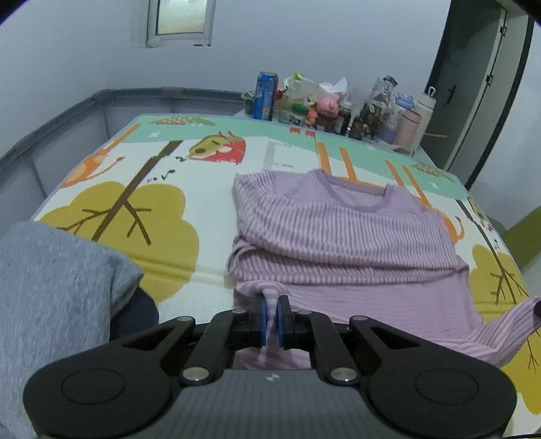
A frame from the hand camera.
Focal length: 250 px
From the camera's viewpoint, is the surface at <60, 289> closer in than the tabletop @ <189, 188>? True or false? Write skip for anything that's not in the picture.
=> True.
